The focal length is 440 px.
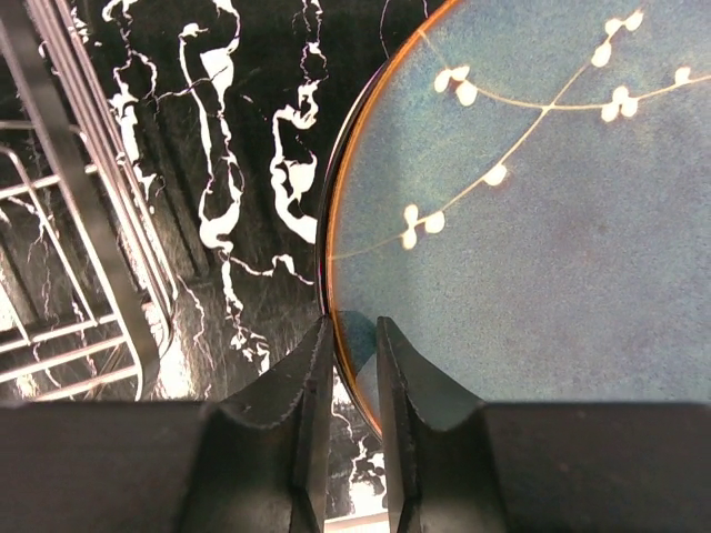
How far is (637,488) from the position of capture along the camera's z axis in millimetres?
30

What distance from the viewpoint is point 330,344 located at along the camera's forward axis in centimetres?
12.0

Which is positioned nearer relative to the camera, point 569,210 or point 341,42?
point 569,210

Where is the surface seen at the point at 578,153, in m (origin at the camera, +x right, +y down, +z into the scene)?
(0.085, -0.046, 0.168)

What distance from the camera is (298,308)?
229 mm

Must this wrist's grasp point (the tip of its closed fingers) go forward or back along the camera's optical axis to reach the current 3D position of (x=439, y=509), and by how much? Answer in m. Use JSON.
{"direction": "back", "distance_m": 0.102}

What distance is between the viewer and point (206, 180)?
0.211 metres

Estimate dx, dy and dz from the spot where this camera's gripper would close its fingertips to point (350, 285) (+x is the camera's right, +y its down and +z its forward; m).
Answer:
(-0.001, -0.014, 0.001)

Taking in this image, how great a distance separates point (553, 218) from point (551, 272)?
0.071 feet

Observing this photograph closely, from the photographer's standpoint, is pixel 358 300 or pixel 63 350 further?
pixel 63 350

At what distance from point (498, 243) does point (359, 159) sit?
0.210 feet

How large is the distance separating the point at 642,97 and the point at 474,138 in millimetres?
70

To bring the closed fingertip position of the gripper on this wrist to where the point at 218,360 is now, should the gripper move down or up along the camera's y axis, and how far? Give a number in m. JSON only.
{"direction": "down", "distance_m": 0.028}

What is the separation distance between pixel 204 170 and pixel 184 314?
0.074 meters

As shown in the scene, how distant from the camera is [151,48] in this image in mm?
197

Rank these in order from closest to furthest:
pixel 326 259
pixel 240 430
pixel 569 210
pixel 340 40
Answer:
pixel 240 430, pixel 326 259, pixel 569 210, pixel 340 40

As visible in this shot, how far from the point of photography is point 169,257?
217mm

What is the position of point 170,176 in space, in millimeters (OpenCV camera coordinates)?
(-91, -46, 209)

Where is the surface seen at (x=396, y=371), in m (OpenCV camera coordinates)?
(0.008, 0.022, 0.095)

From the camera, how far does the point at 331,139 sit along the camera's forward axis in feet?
0.703

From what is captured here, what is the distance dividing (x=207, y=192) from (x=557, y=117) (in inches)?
6.24

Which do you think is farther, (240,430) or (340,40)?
(340,40)

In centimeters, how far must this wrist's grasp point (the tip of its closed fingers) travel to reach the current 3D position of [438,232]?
4.7

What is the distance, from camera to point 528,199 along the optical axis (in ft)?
0.551

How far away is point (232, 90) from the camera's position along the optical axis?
0.671 ft

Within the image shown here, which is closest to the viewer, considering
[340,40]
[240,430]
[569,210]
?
[240,430]

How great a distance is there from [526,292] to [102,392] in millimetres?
216
